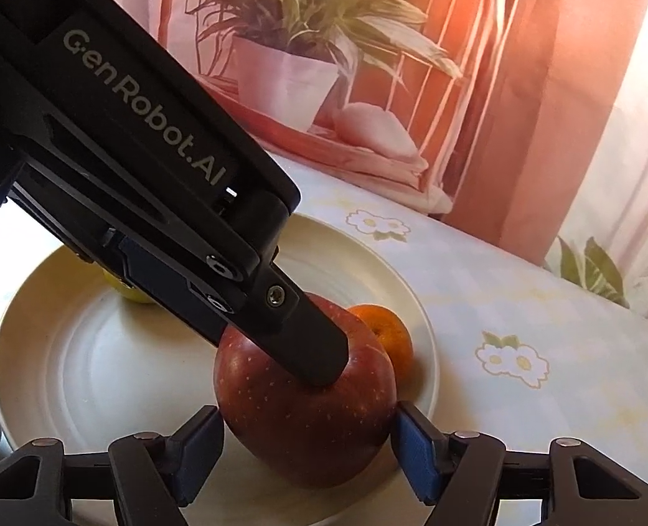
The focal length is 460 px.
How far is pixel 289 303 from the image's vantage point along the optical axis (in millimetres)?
109

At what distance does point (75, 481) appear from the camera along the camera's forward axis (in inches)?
2.97

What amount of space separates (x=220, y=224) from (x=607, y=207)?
1.380 ft

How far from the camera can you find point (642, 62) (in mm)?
297

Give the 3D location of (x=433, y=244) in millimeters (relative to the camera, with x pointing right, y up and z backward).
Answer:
(77, 13, -322)

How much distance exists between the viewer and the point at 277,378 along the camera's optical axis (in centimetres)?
11.6

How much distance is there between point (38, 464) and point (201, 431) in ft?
0.14

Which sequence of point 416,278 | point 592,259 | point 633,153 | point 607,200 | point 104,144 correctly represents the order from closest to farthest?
1. point 104,144
2. point 416,278
3. point 633,153
4. point 607,200
5. point 592,259

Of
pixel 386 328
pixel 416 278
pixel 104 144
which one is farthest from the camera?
pixel 416 278

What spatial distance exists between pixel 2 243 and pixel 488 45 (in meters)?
0.41

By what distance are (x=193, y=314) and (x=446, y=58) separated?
33.9 centimetres

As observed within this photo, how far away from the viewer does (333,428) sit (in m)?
0.12

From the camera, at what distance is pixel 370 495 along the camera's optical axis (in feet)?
0.43

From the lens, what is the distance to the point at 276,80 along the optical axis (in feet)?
1.57

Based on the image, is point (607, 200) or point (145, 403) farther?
point (607, 200)

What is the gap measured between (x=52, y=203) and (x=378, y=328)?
135 mm

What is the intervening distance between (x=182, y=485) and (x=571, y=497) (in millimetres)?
77

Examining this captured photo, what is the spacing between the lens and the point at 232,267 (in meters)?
0.07

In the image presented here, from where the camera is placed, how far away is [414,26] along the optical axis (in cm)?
38.2

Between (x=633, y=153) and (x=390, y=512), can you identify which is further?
(x=633, y=153)

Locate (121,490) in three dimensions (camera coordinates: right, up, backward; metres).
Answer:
(-0.035, -0.038, -0.067)

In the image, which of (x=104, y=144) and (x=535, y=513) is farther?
(x=535, y=513)

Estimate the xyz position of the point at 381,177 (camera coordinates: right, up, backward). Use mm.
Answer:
(59, 89, -477)
